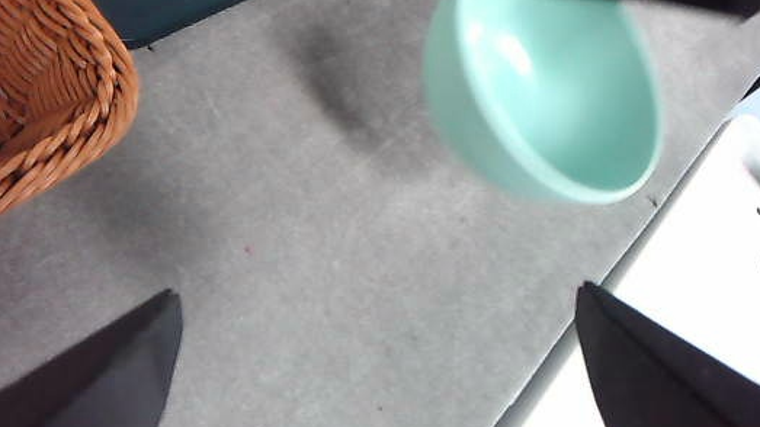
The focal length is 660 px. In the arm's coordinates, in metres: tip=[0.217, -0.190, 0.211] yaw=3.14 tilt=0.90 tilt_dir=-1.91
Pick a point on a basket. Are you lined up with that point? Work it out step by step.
Basket: pixel (23, 86)
Spot straight below the gripper: (210, 409)
Offset right in the picture ≈ -0.095 m
Offset up in the picture ≈ 0.119 m
Picture right, in the arm's axes = (cos(yaw), sin(yaw)) = (cos(3.14), sin(3.14)) = (-1.000, 0.002)
Picture up, in the arm's axes = (-sin(yaw), cos(yaw)) = (-0.002, -1.000)
Move = offset right * picture right + offset up * picture up = -0.095 * (-1.000, 0.002) + 0.119 * (-0.002, -1.000) = (0.095, -0.119) m
Goal = tip + move = (0.217, -0.190) + (0.095, -0.119) = (0.312, -0.309) m
Length of the move = sqrt(0.095^2 + (-0.119)^2) = 0.152 m
Lined up (within 0.02 m)? 0.152 >= 0.02, so no
